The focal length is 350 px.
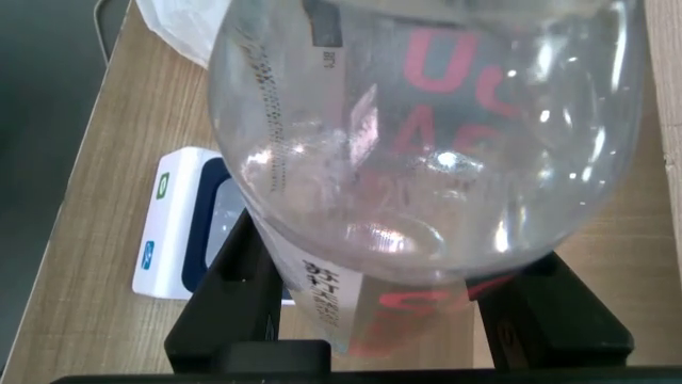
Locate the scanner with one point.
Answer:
[176, 229]

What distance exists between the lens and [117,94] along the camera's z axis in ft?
0.865

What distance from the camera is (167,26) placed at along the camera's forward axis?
259 millimetres

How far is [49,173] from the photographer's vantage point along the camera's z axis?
676 mm

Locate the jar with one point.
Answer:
(426,159)

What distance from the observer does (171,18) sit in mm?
248
